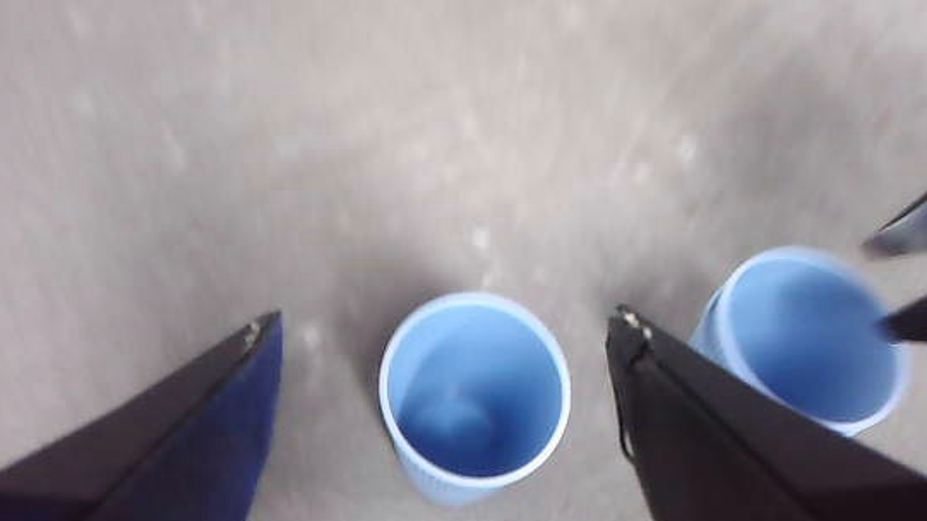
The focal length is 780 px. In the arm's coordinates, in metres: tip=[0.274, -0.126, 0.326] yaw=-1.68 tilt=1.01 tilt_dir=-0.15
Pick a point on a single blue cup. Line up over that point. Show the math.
Single blue cup: at (473, 391)
Where the gripper would land: below the image
Gap right in the image ≈ 0.034 m
Gap up in the image ≈ 0.109 m
Image right, in the arm's axes = (cos(yaw), sin(yaw)) = (cos(-1.68), sin(-1.68)) = (-0.109, -0.994)
Image up, in the arm's axes = (-sin(yaw), cos(yaw)) = (0.994, -0.109)
Move = gap right × image right + gap up × image up = 0.034 × (-0.109, -0.994) + 0.109 × (0.994, -0.109) = (0.105, -0.046) m
New position = tip + move = (0.274, -0.126) + (0.105, -0.046) = (0.379, -0.172) m
Length of the move = √(0.105² + (-0.046)²) = 0.115 m
Lined up already (within 0.02 m)? 0.115 ≥ 0.02, so no
